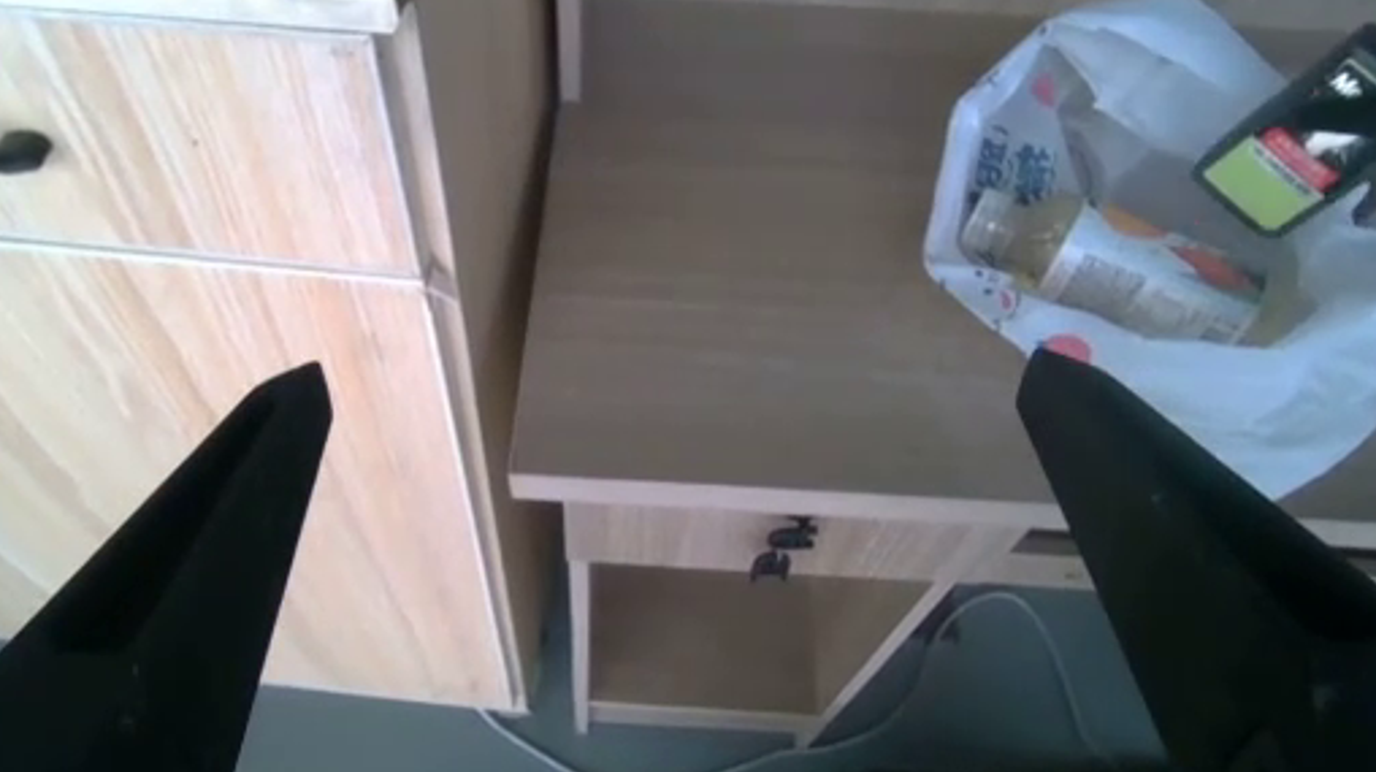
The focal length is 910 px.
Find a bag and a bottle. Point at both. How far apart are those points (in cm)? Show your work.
Bag: pixel (1133, 79), depth ≈ 56.9 cm
Bottle: pixel (1095, 261), depth ≈ 52.9 cm
Difference across the image ≈ 13.2 cm
Depth difference = 56.9 − 52.9 = 4.0 cm
Total distance = √(difference across the image² + depth difference²) = √(13.2² + 4.0²) = 13.8 cm
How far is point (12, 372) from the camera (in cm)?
55.6
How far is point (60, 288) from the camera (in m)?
0.479
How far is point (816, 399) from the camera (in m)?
0.537
